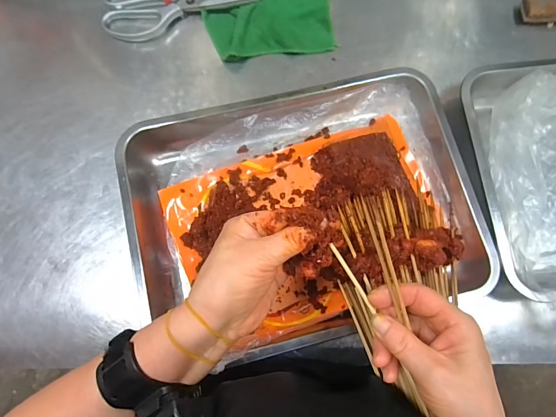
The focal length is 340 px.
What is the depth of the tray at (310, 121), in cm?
39.9
